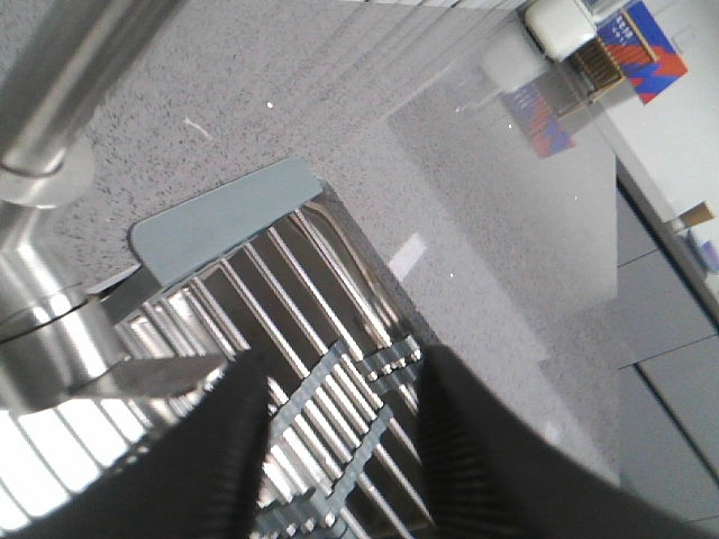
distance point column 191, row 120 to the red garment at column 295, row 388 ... no red garment in view
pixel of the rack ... column 226, row 225
